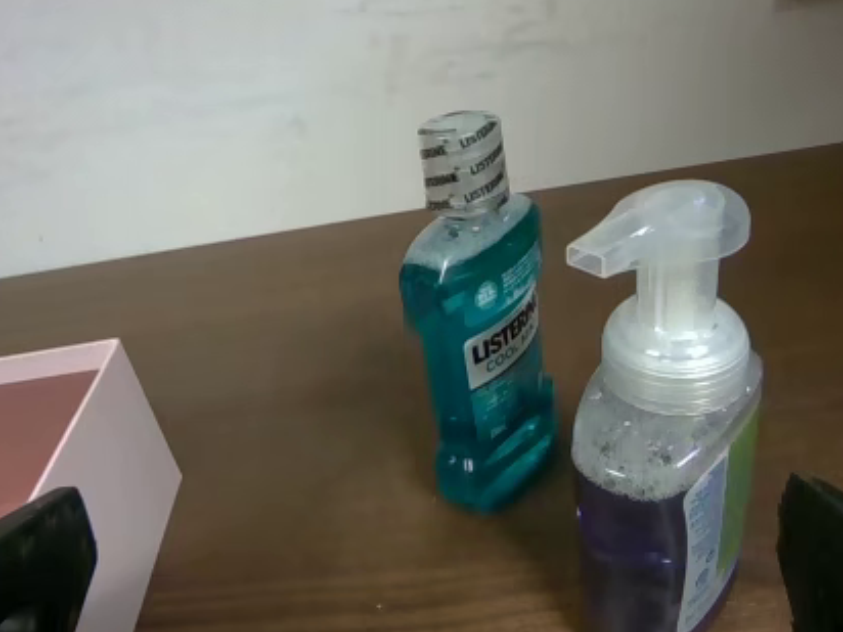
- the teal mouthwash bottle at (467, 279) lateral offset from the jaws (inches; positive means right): +0.8
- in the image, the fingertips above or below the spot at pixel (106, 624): above
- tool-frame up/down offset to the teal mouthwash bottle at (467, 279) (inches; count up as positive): -1.3
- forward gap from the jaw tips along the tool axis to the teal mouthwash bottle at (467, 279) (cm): 15.7
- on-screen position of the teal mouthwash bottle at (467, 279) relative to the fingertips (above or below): above
